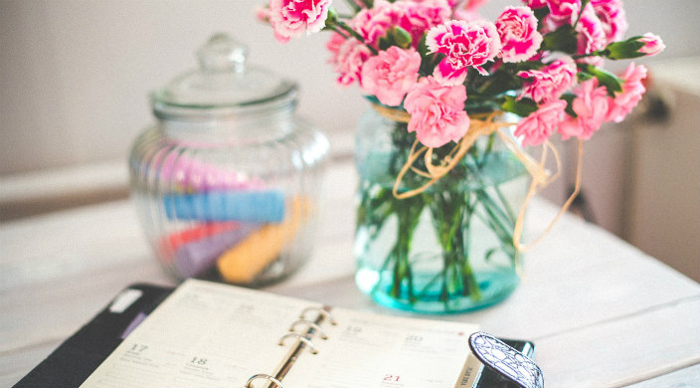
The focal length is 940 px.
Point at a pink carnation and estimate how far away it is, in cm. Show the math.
Position in the image: (462, 48)
Opposite edges: (434, 72), (497, 31)
Span in pixels = √((497 - 434)² + (72 - 31)²) = 75 px
True span ≈ 4.5 cm
Distance from the camera = focal length × true span / span in pixels = 940 × 4.5 / 75 = 56.4 cm
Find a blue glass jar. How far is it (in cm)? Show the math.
Position in the image: (436, 224)
Opposite edges: (370, 108), (485, 305)
Span in pixels = √((485 - 370)² + (305 - 108)²) = 228 px
True span ≈ 16.2 cm
Distance from the camera = focal length × true span / span in pixels = 940 × 16.2 / 228 = 66.8 cm
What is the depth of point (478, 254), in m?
0.67
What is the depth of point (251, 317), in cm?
65.3
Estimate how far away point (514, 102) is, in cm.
59.9
